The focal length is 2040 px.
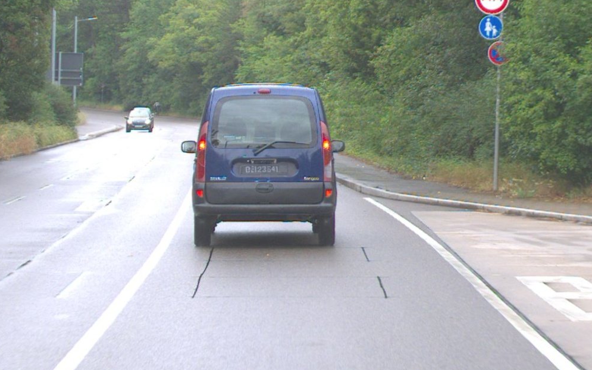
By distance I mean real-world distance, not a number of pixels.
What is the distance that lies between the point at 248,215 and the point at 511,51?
14.4m

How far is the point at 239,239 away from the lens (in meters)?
23.9

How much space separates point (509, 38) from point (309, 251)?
16369mm

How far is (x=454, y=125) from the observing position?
45.0 metres

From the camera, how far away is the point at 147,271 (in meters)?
19.2

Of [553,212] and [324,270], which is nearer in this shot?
[324,270]

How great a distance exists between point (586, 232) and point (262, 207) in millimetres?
5115

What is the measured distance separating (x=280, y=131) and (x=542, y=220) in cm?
710

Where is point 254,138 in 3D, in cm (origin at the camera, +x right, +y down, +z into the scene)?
(-45, -50, 2210)

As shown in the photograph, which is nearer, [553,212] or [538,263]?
[538,263]

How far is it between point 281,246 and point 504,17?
13.8 meters

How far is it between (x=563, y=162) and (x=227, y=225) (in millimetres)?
12853

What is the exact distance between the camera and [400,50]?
58.8 metres

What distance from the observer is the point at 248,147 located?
72.4ft

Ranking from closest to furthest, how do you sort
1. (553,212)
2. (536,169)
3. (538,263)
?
1. (538,263)
2. (553,212)
3. (536,169)

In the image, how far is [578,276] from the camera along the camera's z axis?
18912 mm

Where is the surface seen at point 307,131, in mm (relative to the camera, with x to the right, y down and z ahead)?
(123, -581, 22042)

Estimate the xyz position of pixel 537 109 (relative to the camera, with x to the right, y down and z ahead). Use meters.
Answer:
(4.00, -1.23, 33.61)

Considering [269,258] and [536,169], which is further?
[536,169]

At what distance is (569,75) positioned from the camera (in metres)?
32.4

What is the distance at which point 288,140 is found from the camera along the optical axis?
22052 millimetres

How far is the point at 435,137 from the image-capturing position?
48954mm

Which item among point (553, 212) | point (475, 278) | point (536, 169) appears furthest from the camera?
point (536, 169)
